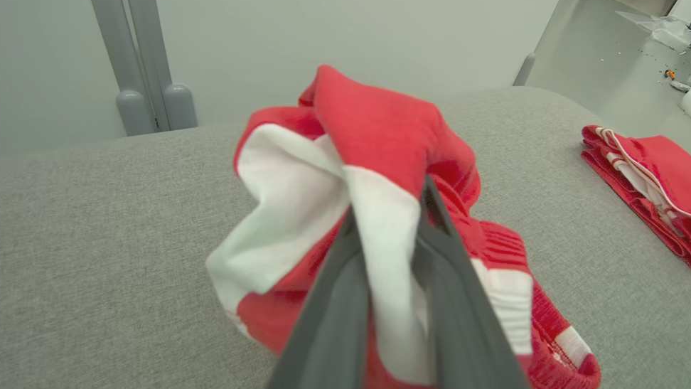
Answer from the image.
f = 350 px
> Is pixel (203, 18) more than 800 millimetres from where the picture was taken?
no
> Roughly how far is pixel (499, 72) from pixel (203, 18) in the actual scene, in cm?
79.7 centimetres
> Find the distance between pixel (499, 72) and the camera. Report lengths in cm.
95.7 centimetres
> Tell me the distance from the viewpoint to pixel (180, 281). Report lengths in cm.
21.9 centimetres
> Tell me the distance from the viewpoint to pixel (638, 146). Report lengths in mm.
356 millimetres
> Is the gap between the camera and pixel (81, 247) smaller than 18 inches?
yes
